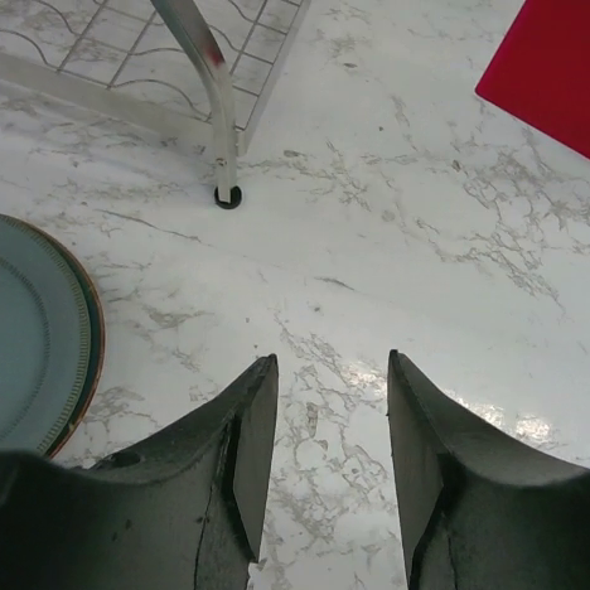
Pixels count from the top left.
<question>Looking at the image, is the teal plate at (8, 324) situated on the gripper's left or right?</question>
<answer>left</answer>
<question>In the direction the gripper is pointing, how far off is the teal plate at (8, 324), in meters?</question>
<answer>0.126</answer>
